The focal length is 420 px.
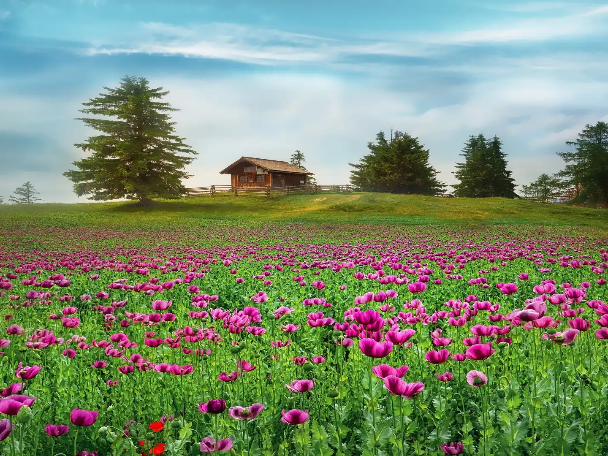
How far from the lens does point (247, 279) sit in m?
6.93

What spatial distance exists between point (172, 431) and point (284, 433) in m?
0.61

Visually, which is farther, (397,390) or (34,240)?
(34,240)

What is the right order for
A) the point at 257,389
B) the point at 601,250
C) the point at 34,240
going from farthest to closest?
the point at 34,240
the point at 601,250
the point at 257,389

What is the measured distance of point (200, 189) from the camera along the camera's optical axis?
144 ft

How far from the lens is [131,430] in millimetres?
2210

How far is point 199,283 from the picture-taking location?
6.83 metres

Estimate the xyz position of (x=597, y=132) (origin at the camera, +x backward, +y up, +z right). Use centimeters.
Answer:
(-2209, 538, 1649)

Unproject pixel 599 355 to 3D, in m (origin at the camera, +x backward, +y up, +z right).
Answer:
(-2.99, -0.97, 2.25)

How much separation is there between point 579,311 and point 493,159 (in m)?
47.4

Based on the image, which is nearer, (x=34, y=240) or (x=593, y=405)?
(x=593, y=405)

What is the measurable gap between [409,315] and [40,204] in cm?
3538

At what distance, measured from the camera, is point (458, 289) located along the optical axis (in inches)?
221

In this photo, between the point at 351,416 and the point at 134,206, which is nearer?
the point at 351,416

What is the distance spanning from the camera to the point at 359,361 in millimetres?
3215

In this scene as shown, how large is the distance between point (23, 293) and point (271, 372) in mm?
4893

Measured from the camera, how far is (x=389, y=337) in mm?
2000

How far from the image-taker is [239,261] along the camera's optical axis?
8.69 m

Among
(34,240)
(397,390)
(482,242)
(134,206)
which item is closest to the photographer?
(397,390)

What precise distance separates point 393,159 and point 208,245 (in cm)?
3674

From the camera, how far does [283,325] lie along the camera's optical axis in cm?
349

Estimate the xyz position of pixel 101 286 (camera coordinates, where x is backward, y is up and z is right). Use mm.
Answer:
(-6732, -910, -3100)

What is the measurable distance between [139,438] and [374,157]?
48171mm
